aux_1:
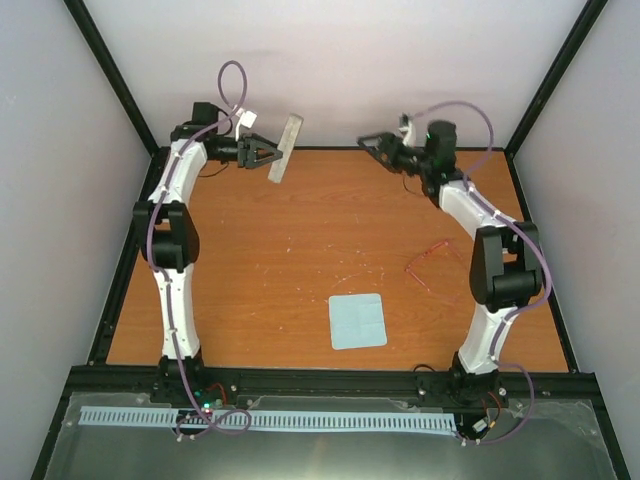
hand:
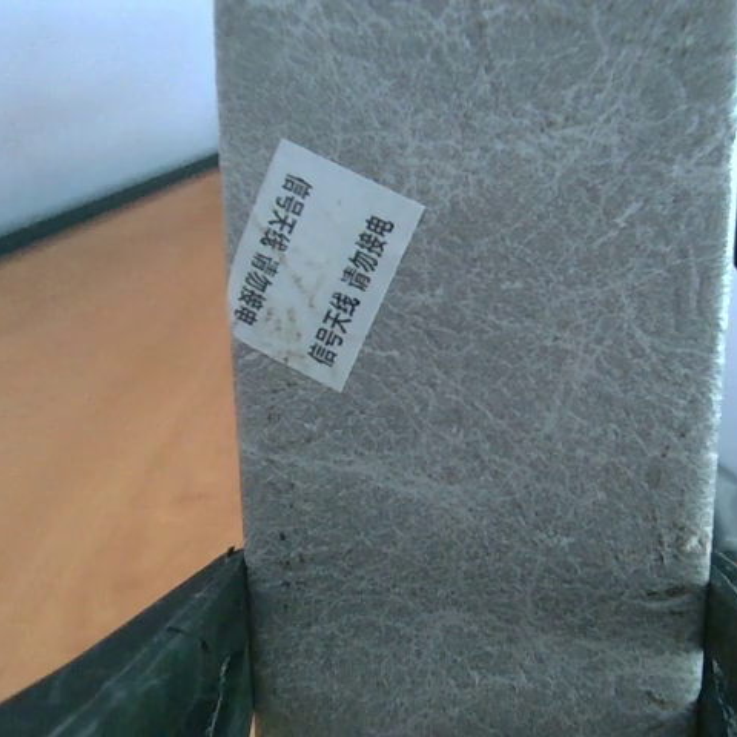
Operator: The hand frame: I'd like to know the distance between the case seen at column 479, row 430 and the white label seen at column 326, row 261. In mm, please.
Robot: about 27 mm
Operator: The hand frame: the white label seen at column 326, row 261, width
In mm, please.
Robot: about 19 mm
